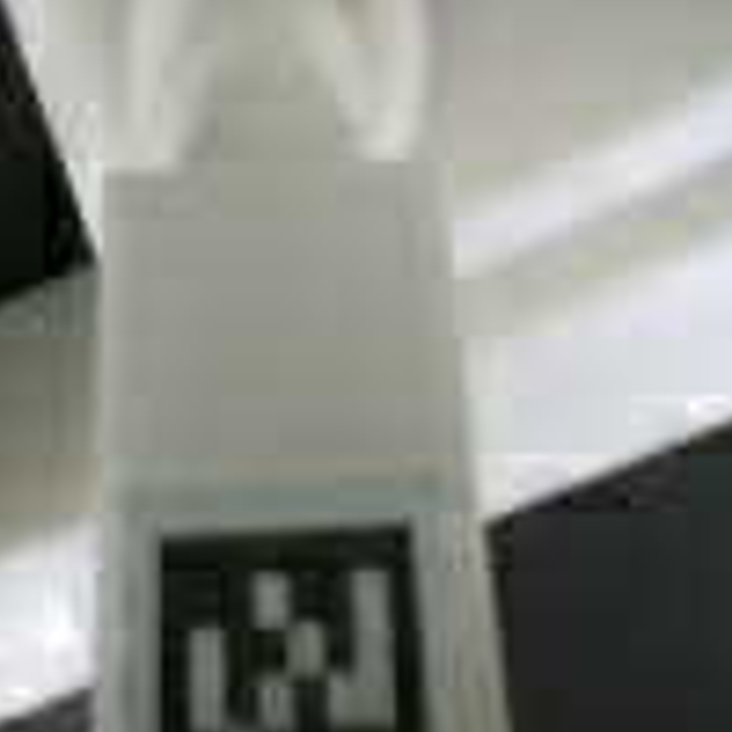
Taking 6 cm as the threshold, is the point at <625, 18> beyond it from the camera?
Yes
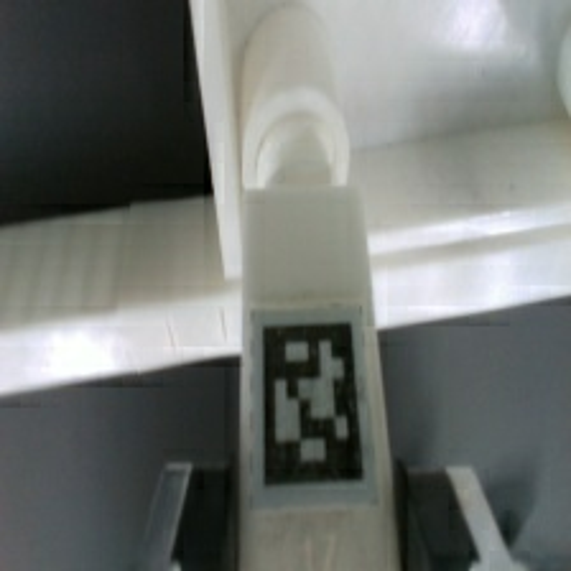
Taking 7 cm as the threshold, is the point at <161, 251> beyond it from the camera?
Yes
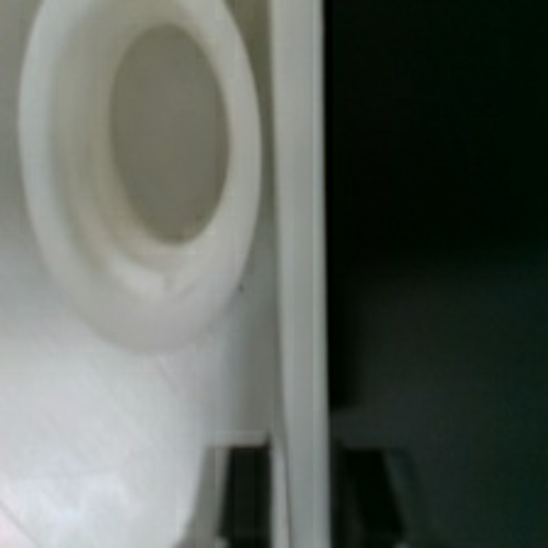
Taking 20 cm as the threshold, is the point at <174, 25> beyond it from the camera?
No
